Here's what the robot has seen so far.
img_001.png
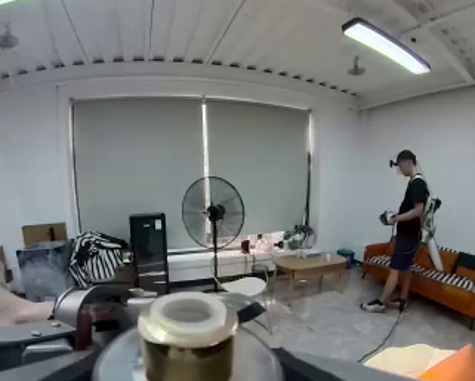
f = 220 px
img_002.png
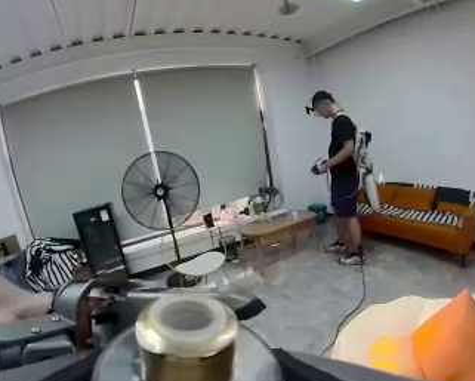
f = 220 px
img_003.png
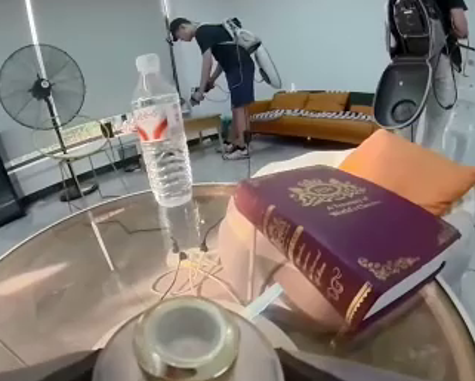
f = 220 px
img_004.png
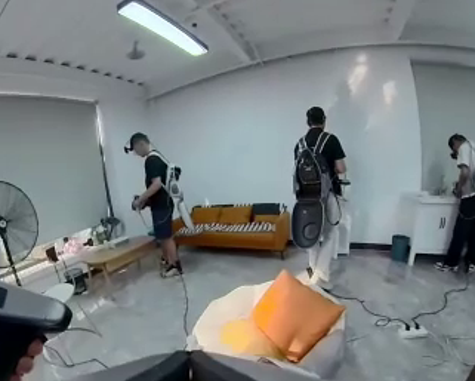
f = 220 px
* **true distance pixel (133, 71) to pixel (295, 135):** 2.7 m
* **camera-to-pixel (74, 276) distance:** 2.3 m
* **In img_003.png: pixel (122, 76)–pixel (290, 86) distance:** 2.4 m
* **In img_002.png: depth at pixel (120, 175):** 2.7 m
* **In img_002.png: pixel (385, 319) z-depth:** 1.1 m
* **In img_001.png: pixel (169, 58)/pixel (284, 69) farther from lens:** Pixel (284, 69)
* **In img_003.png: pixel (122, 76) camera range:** 2.7 m
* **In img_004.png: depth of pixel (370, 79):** 2.9 m
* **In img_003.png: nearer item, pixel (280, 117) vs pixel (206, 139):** Pixel (280, 117)
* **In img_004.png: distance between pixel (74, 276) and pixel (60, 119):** 2.3 m
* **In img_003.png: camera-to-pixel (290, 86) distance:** 3.4 m
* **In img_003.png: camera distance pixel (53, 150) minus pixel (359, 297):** 2.1 m
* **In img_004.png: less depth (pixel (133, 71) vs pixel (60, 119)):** Pixel (60, 119)
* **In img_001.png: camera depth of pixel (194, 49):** 2.6 m
